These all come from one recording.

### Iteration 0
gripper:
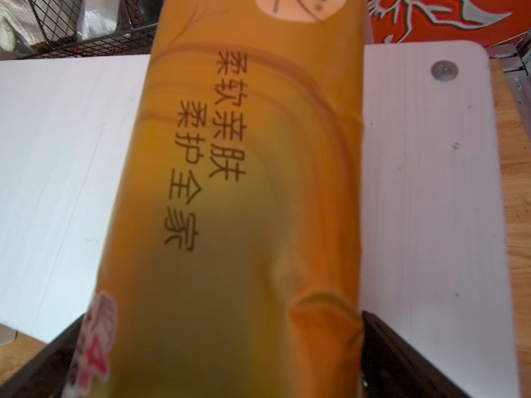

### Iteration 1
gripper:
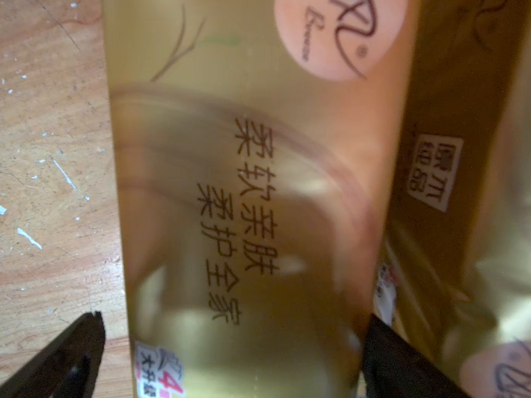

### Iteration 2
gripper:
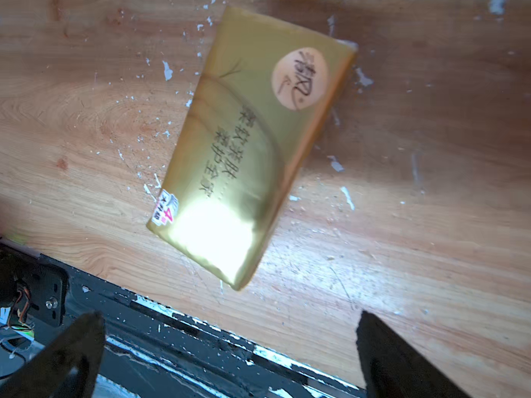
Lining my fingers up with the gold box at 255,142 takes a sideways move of 1.2 centimetres right.
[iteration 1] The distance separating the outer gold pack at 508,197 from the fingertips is 9.3 centimetres.
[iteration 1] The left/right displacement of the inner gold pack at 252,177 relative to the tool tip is 0.5 centimetres right.
